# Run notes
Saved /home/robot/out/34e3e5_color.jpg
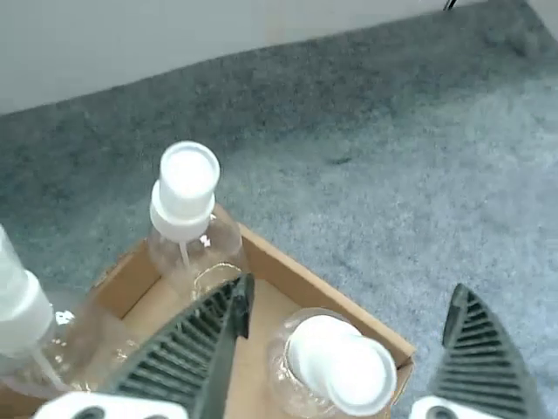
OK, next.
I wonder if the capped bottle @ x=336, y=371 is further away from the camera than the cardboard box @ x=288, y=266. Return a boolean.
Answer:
False
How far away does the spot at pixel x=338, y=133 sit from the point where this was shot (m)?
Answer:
0.314 metres
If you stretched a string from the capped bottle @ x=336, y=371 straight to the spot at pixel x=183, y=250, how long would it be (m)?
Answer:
0.090 metres
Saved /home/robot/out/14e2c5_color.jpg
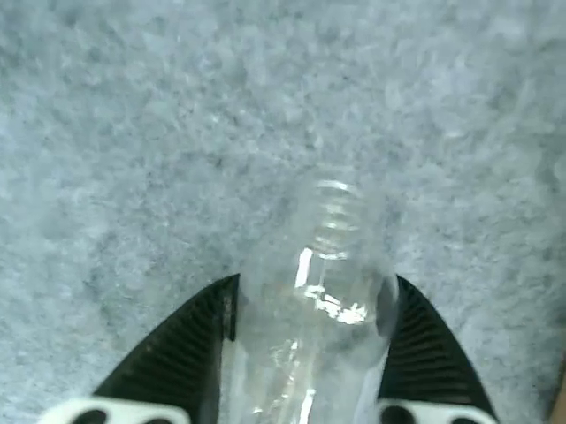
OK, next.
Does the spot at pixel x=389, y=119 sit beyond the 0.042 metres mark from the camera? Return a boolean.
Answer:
True
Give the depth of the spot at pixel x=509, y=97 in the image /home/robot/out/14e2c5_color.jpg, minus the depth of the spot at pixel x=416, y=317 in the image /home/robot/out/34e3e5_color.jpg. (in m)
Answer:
-0.150 metres
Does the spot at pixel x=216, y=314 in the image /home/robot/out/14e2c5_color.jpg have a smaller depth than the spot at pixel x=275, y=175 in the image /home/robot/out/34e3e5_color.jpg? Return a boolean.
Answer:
True
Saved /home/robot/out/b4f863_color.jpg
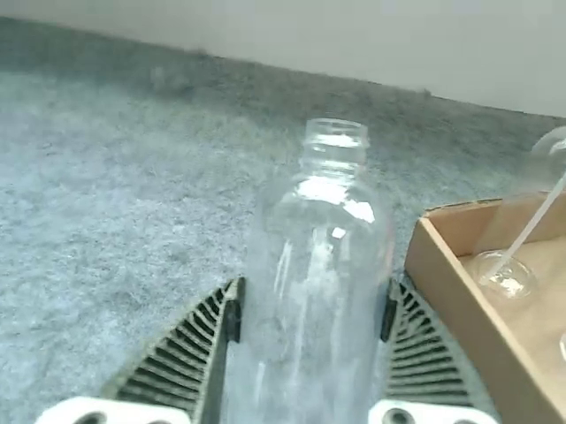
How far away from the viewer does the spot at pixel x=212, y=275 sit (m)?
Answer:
0.228 metres
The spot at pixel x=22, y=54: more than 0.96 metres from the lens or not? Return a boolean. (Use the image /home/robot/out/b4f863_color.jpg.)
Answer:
False
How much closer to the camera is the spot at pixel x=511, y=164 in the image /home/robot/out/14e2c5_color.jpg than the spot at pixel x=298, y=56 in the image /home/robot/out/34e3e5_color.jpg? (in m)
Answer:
0.246 metres
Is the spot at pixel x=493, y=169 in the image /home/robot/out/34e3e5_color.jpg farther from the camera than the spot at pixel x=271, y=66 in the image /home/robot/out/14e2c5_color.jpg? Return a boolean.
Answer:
True
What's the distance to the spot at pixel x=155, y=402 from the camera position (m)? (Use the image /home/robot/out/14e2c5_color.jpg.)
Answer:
0.076 metres
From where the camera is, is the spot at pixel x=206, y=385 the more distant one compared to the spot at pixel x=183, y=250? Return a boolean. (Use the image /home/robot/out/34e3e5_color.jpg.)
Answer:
False
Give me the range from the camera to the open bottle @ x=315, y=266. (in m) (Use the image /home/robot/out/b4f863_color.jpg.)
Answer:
0.122 metres
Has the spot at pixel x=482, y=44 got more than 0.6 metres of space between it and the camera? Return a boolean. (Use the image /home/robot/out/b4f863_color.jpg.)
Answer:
False
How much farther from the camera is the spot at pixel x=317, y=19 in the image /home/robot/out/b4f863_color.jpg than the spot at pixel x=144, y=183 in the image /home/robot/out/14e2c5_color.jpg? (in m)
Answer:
0.279 metres
